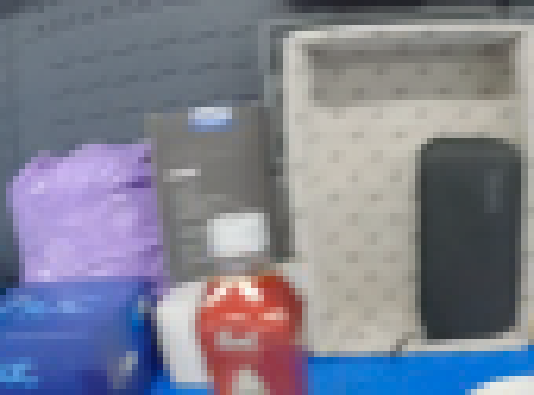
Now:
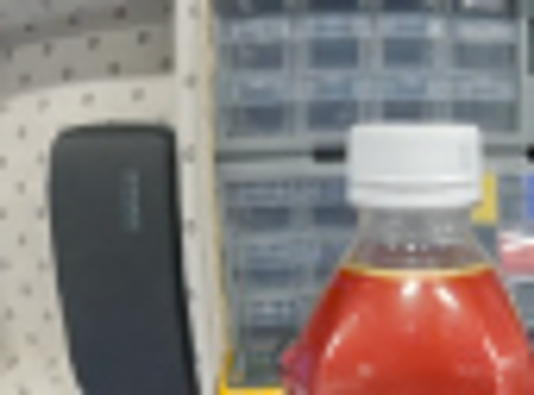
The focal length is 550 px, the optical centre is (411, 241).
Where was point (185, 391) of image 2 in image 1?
[504, 323]
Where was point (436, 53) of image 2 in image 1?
out of view
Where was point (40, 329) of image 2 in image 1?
[361, 287]
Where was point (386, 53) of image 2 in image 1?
out of view
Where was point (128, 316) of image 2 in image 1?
[479, 271]
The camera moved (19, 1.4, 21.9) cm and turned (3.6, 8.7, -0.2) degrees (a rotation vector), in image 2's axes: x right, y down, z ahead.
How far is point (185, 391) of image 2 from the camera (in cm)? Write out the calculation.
Match in image 1: (504, 323)
Lens distortion: too large to triangulate
Depth ≈ 38.5 cm
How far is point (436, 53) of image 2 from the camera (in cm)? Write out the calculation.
Match in image 1: out of view, so can't triangulate
Depth ≈ 45.1 cm
